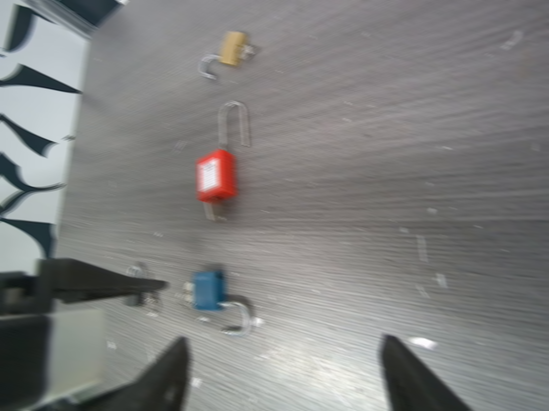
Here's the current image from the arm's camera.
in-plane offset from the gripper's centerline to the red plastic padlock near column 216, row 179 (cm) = 7.2 left / 0.5 up
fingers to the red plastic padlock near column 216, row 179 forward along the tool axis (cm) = 17.8
